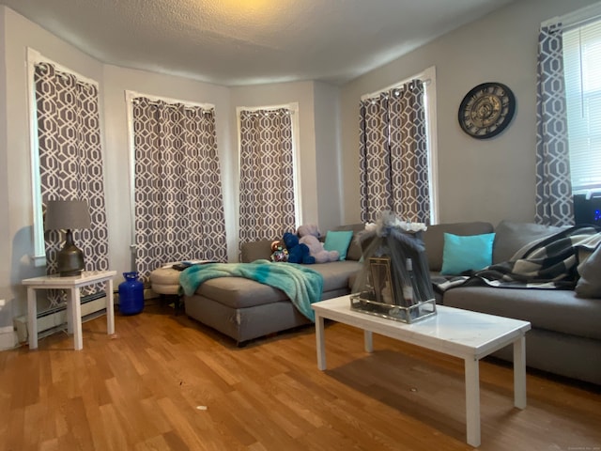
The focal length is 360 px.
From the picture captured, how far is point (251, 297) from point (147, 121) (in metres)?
2.67

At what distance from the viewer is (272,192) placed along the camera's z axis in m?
4.72

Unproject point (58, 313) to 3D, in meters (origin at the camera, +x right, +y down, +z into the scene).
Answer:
(-2.17, 0.79, 3.21)

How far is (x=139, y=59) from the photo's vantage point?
3.86m

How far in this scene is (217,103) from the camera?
15.3 ft

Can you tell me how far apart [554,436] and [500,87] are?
2.73 m

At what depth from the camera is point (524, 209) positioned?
3.03 metres

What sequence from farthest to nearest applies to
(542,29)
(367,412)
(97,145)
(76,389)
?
(97,145) > (542,29) > (76,389) > (367,412)

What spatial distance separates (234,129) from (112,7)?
2034 millimetres

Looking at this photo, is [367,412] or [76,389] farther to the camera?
[76,389]

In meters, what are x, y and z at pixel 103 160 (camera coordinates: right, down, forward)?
(-2.17, -0.72, 3.94)

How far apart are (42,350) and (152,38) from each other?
2877 mm

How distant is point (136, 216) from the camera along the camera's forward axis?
4.09 m

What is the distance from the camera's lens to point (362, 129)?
4.43 meters

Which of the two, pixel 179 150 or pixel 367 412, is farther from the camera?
pixel 179 150

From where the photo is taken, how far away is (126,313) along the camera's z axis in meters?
3.73

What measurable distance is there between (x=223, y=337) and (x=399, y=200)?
2356 mm

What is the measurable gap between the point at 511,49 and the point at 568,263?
194 cm

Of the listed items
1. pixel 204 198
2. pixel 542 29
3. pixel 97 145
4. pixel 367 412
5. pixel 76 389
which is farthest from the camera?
pixel 204 198

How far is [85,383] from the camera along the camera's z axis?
7.06ft

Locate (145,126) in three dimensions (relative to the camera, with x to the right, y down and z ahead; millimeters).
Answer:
(-1802, -1149, 4145)

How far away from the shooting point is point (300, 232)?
13.6 feet
